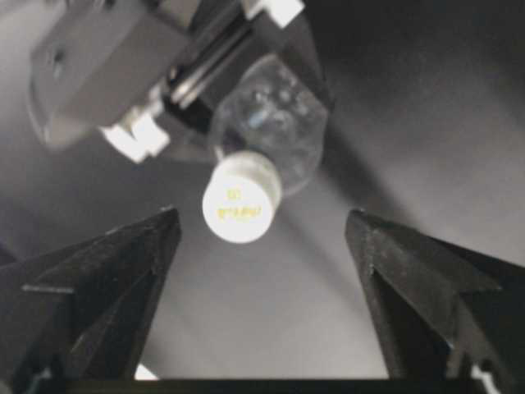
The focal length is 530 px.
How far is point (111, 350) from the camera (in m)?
0.120
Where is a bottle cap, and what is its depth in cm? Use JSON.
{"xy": [239, 201], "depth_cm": 22.6}
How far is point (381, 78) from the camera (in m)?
0.384
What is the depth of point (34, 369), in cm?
8.1
